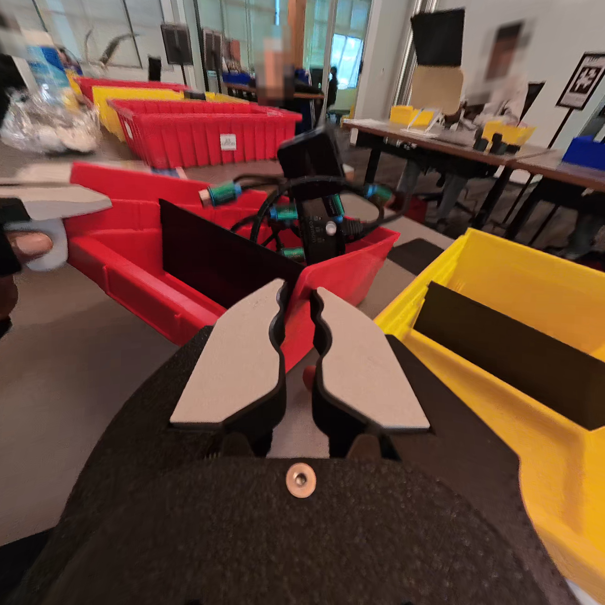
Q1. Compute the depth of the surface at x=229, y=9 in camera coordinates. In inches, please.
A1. About 188 inches.

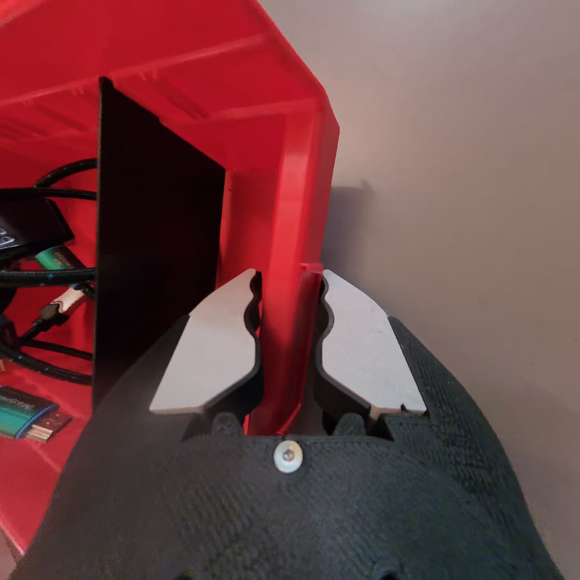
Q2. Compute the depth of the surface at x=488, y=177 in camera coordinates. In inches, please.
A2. About 4 inches.

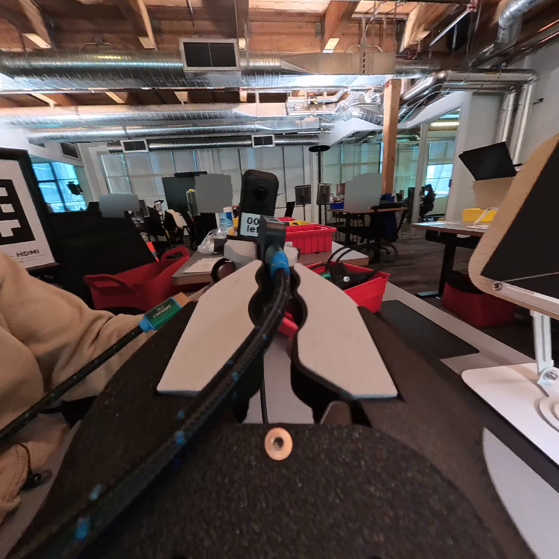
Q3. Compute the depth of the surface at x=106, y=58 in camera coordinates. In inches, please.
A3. About 109 inches.

